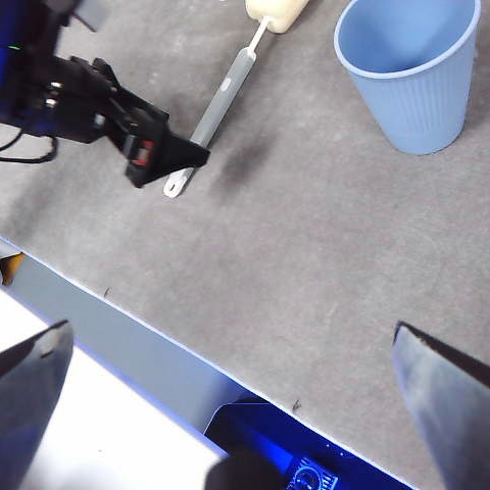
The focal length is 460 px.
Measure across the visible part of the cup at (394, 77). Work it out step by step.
Real size ≈ 7.7 cm
Endpoints: (351, 77), (472, 77)
Size in the image = 472 - 351 = 121 px
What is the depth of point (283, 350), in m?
0.347
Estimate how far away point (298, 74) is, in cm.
44.1
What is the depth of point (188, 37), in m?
0.538
